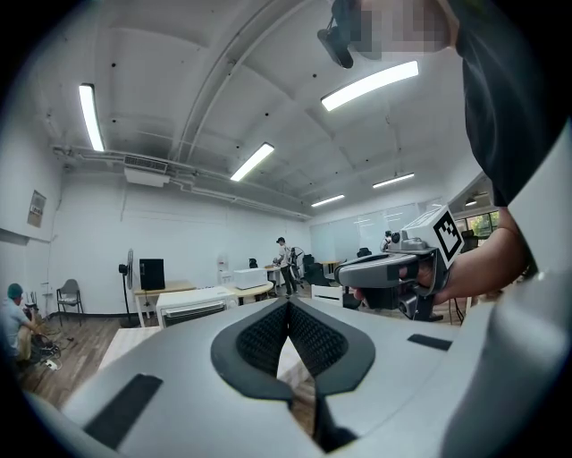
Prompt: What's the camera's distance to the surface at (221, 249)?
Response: 3.412 meters

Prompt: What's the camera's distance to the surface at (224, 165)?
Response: 3.257 meters

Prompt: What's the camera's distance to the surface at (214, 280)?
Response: 3.105 meters

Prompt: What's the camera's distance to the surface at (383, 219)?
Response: 4.143 meters

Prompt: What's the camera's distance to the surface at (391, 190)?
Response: 4.071 meters

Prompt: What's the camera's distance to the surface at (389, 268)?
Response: 0.129 meters

